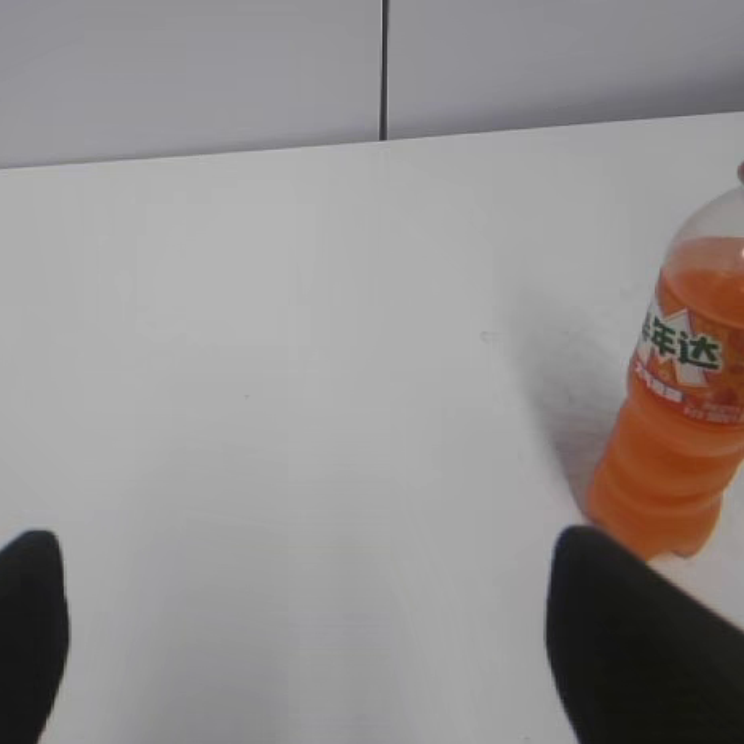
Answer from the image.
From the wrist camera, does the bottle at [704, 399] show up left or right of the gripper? right
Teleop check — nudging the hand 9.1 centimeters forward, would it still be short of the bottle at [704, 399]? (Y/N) Y.
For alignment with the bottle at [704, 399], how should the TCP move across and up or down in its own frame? 17.3 centimeters right, 6.2 centimeters down.
